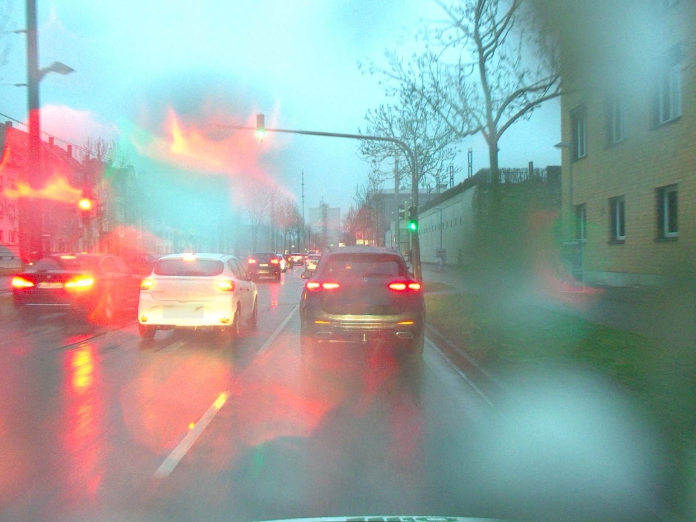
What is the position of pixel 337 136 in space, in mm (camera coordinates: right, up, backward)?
(-352, 4185, -24831)

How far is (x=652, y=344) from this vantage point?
950cm

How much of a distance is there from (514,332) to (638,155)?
13101 mm

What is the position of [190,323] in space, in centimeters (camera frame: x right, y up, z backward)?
(-260, -99, -1170)

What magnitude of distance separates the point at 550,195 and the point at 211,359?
40210mm

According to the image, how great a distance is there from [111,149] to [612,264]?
45.8 meters

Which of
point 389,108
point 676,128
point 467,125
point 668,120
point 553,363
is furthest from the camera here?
point 389,108

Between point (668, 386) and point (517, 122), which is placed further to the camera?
point (517, 122)

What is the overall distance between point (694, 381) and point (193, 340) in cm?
763

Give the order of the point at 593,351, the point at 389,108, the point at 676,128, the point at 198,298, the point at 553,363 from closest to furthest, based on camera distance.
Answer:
the point at 553,363 → the point at 593,351 → the point at 198,298 → the point at 676,128 → the point at 389,108

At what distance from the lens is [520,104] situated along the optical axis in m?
16.2

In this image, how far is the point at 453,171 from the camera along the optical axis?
27255mm

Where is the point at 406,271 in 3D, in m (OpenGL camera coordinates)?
(0.80, -0.13, -9.58)

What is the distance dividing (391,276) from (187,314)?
3.89 metres

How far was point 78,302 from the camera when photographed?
14595 mm

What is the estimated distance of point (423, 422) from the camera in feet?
30.9

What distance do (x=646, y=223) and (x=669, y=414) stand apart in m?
17.8

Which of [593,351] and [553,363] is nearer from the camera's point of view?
[553,363]

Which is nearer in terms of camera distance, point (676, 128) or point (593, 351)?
point (593, 351)

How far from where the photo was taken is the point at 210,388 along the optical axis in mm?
11700

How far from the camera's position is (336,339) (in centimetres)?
945

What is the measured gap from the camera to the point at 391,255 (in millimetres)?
9565

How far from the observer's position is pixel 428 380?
31.3ft
